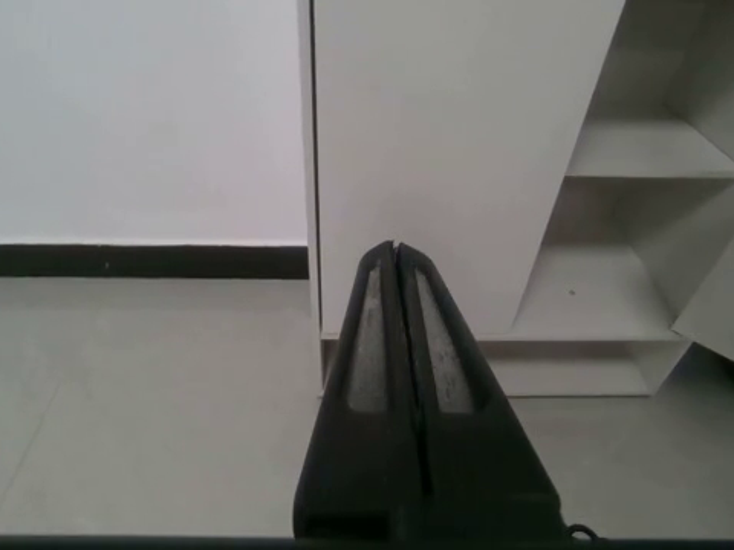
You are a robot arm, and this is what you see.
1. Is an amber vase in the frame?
No.
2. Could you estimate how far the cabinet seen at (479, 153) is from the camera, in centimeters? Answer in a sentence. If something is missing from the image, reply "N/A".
The camera is 41.2 cm from the cabinet seen at (479, 153).
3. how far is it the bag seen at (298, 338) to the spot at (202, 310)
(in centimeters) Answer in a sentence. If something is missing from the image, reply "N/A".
N/A
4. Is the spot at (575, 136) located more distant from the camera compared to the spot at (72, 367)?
No.
